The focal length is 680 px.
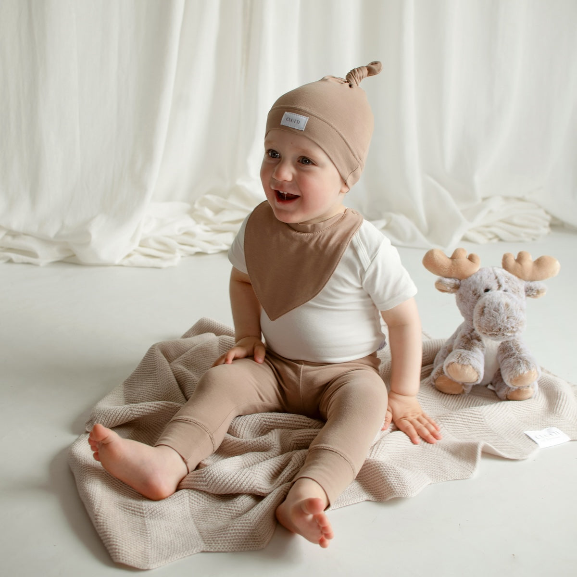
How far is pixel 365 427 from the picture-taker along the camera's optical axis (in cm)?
108

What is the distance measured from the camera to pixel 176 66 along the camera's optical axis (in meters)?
2.11

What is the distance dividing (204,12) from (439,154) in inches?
36.6

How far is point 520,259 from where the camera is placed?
1350 millimetres

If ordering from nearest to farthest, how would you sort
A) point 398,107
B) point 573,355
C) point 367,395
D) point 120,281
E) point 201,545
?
1. point 201,545
2. point 367,395
3. point 573,355
4. point 120,281
5. point 398,107

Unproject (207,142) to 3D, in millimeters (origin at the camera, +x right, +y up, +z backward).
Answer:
(-269, 489, -2279)

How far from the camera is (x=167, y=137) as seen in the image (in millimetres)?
2184

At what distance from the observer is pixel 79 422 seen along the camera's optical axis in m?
1.23

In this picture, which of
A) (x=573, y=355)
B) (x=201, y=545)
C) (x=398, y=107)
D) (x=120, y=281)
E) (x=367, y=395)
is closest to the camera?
(x=201, y=545)

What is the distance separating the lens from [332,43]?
7.28 feet

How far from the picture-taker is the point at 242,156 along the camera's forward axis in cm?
225

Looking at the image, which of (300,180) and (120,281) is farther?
(120,281)

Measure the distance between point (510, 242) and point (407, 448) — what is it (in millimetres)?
1345

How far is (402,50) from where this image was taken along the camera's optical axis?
2209mm

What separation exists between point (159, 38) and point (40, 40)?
329mm

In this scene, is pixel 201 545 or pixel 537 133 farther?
pixel 537 133

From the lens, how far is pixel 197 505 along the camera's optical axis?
103 centimetres

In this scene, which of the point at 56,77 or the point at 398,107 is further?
the point at 398,107

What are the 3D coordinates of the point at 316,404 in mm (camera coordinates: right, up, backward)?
(50, -207, -1218)

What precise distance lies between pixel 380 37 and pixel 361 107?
1.26 m

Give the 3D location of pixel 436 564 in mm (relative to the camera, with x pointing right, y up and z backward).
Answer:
(204, -381, -940)

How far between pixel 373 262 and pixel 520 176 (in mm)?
1516

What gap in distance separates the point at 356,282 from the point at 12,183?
51.2 inches
